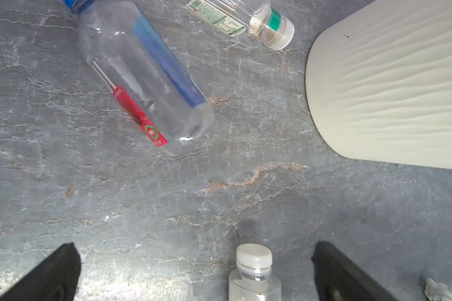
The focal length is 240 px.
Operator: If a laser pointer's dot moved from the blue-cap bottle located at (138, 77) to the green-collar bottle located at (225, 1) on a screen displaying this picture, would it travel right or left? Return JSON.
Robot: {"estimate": "right"}
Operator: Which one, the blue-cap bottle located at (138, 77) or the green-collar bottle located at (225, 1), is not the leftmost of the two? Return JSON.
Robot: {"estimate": "the green-collar bottle"}
